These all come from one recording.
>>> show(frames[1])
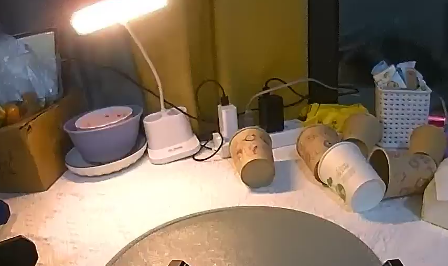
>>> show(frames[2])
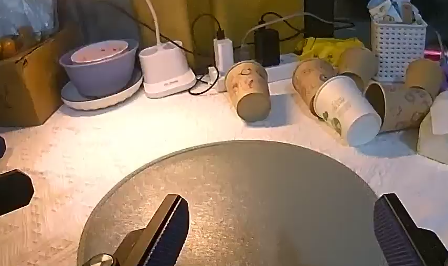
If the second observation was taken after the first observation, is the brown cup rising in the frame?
Yes

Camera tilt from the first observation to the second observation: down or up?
Down

